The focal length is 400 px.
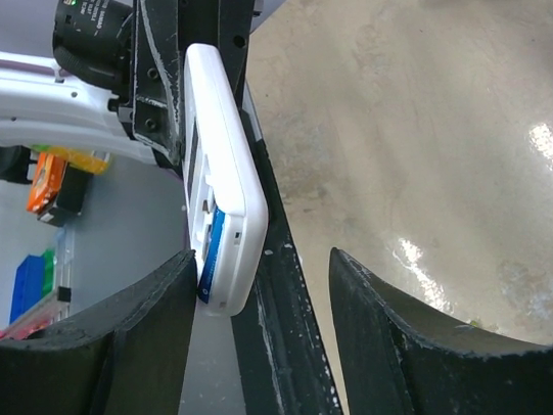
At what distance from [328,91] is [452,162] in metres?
0.193

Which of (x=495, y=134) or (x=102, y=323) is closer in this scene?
(x=102, y=323)

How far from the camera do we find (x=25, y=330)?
2.644 feet

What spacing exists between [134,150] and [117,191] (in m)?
0.355

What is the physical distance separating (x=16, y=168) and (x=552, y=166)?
242.9cm

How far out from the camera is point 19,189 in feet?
8.010

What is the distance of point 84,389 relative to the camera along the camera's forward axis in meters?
0.056

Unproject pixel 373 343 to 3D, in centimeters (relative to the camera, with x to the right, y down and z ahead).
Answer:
(2.0, 2.9, 8.5)

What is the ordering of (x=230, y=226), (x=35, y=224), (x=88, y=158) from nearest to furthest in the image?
(x=230, y=226)
(x=88, y=158)
(x=35, y=224)

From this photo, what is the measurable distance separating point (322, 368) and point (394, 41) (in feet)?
1.219

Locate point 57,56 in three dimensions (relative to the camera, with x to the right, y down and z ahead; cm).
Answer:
(-16.4, -11.3, 29.5)

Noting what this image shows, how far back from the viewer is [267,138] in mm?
557

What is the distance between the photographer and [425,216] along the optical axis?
38.3 centimetres

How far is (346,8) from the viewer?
538 mm

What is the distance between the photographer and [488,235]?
0.343m

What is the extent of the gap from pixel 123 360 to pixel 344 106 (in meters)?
0.456

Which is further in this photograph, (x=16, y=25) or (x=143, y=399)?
(x=16, y=25)

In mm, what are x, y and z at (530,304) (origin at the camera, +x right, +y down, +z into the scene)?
(194, 74, 310)

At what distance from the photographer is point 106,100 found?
1.210 ft

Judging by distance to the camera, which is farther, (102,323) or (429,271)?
(429,271)

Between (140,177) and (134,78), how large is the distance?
20.39 inches

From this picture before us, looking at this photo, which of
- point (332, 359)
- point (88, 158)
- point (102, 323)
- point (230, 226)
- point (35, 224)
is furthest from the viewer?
point (35, 224)

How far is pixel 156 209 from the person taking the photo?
0.662 metres
